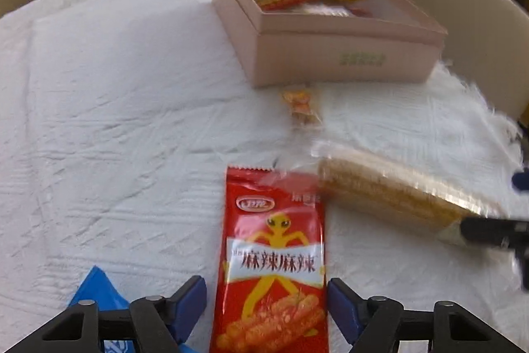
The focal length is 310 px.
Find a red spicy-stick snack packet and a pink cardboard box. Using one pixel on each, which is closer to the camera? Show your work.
Red spicy-stick snack packet: pixel (269, 318), depth ≈ 13.6 cm
Pink cardboard box: pixel (397, 44), depth ≈ 23.8 cm
Depths: 13.6 < 23.8
Answer: red spicy-stick snack packet
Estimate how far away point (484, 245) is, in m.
0.150
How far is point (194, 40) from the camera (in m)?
0.275
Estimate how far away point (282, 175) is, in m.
0.190
